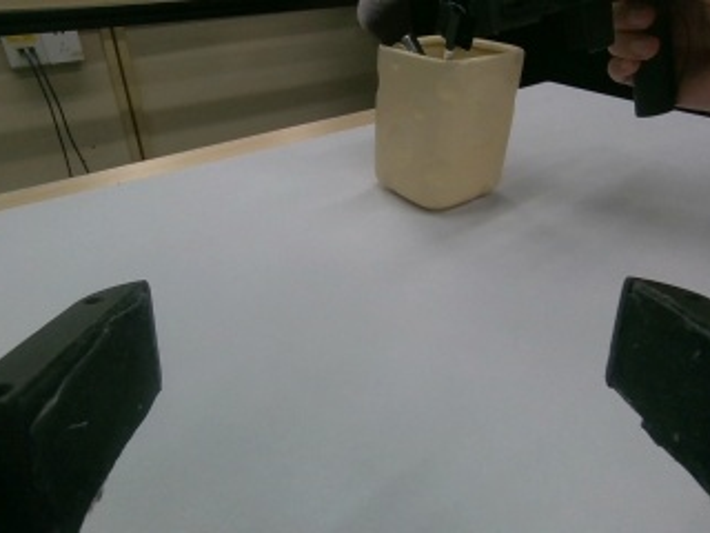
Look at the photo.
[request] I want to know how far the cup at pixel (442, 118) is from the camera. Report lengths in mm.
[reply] 320
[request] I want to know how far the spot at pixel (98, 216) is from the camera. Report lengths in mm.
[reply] 355
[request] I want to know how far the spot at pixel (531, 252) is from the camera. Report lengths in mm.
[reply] 322
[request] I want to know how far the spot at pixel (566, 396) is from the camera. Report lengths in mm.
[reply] 221
